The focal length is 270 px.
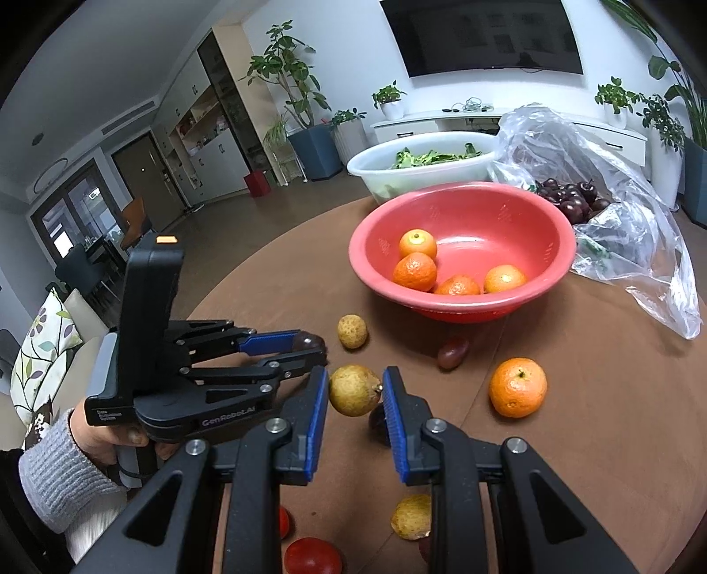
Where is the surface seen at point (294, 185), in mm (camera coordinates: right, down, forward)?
(-658, -1314, 2687)

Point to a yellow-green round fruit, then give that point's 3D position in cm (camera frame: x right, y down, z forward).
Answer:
[351, 392], at (-0.2, 4.1, 12.3)

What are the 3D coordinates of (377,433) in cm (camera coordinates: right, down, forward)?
(1.5, 8.4, 16.4)

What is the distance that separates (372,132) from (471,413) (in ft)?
7.960

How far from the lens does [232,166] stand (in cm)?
304.6

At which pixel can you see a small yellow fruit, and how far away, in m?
(412, 517), 0.101 m

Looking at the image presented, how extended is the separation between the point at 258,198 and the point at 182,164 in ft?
8.237

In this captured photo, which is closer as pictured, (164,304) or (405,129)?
(164,304)

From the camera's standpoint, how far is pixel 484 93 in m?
1.351

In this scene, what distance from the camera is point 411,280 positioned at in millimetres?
221

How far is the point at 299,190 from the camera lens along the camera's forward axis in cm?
244.9

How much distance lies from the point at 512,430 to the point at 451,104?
7.373 ft

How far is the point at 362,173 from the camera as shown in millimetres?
302

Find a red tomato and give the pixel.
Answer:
[311, 555]

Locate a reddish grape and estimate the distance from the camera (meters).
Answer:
(452, 352), 0.176 meters

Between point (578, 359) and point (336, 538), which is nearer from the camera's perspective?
point (336, 538)

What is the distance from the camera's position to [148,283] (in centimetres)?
9.7

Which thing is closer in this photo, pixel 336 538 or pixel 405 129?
pixel 336 538

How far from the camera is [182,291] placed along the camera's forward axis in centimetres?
184.5

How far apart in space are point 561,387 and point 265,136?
3.158 meters

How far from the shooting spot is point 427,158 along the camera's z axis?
13.72 inches
